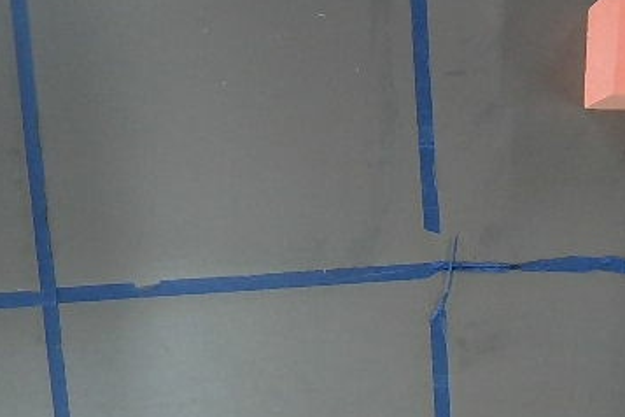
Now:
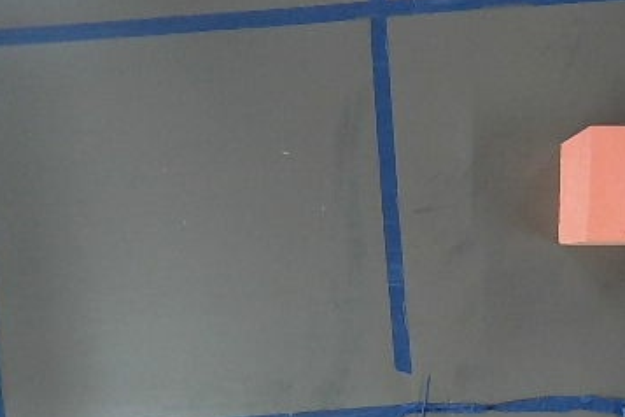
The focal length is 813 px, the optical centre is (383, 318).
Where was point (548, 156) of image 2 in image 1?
[576, 21]
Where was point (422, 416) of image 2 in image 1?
[450, 274]
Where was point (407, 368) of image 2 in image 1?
[435, 228]
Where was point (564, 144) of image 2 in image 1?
[592, 7]
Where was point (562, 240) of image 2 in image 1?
[588, 103]
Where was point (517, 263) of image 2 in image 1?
[543, 127]
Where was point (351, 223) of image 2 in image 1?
[384, 85]
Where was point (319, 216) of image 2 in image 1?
[353, 78]
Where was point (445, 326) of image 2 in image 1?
[473, 188]
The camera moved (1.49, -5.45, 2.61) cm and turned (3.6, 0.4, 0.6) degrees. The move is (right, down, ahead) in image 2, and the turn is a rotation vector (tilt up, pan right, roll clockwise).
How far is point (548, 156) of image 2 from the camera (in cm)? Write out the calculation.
Match in image 1: (576, 21)
Lens distortion: small
Corrected for the turn = (576, 21) rotated by (-3.6, -0.4, -0.6) degrees = (563, 76)
Shift in y = 76 - 156 = -80 px
Pixels from centre = 76 - 318 = -242 px
Depth = (focal length * move down - pixels from centre * move ahead) / shift = (813 * (-5.45) - (-242) * 2.61) / (-80) = (-4430.85 - (-631.62)) / (-80) = -3799.23 / (-80) = 47.5 cm
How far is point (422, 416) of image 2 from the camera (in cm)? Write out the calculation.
Match in image 1: (450, 274)
Lens distortion: small
Corrected for the turn = (450, 274) rotated by (-3.6, -0.4, -0.6) degrees = (444, 324)
Shift in y = 324 - 416 = -92 px
Pixels from centre = 324 - 318 = 6 px
Depth = (focal length * move down - pixels from centre * move ahead) / shift = (813 * (-5.45) - 6 * 2.61) / (-92) = (-4430.85 - 15.66) / (-92) = -4446.51 / (-92) = 48.3 cm
